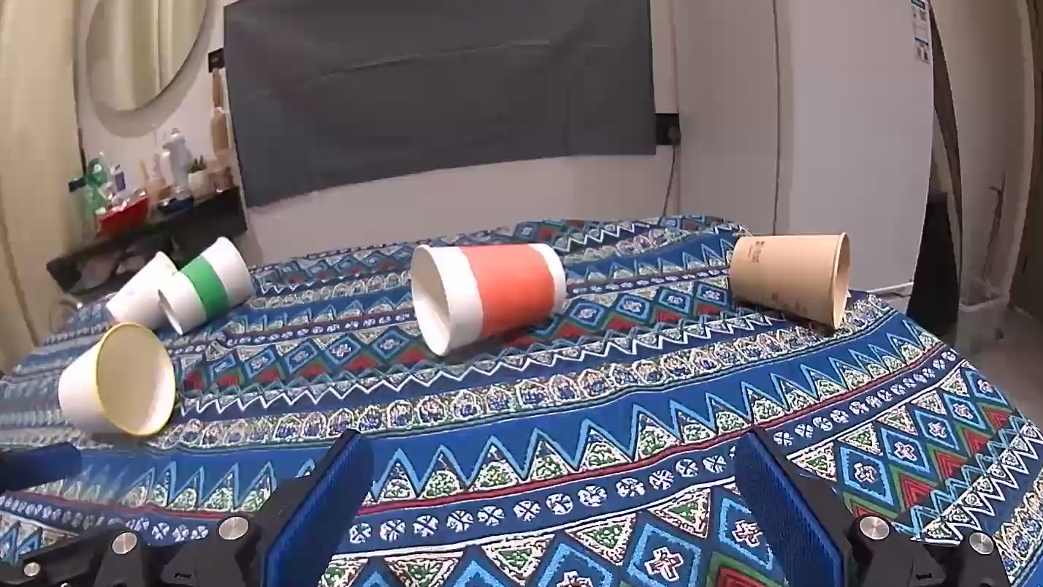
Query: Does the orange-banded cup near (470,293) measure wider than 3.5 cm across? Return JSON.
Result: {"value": true}
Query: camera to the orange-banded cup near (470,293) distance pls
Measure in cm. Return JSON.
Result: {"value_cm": 26.5}
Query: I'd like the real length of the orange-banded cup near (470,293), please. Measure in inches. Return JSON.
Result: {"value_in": 4.4}
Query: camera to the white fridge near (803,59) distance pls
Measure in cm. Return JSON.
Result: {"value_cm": 61.0}
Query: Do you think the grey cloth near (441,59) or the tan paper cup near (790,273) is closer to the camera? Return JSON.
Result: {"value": "tan paper cup"}
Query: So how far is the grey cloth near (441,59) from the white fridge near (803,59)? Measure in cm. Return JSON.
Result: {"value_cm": 82.8}
